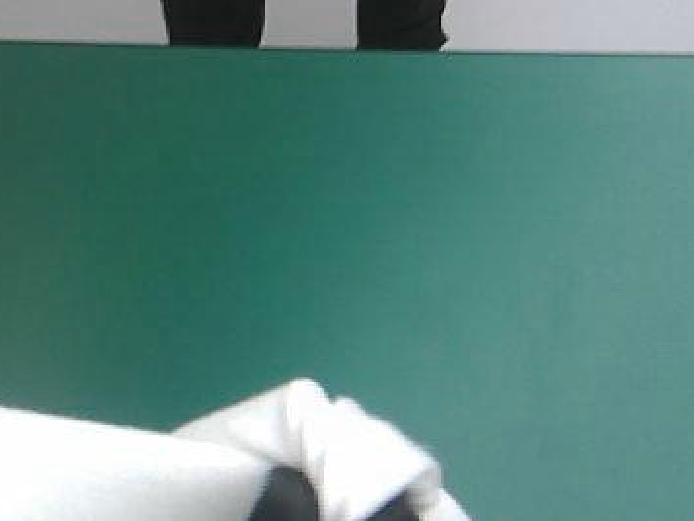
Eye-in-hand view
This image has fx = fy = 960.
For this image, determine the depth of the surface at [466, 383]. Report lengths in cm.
~48.6 cm
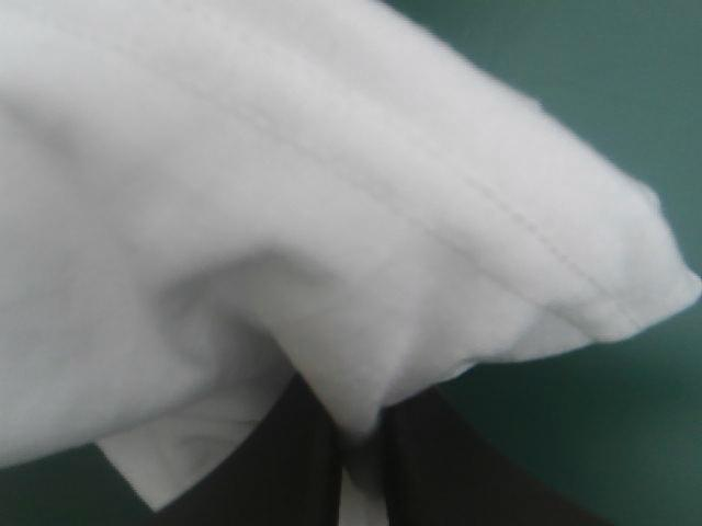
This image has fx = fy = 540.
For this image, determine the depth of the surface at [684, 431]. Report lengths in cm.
~10.7 cm
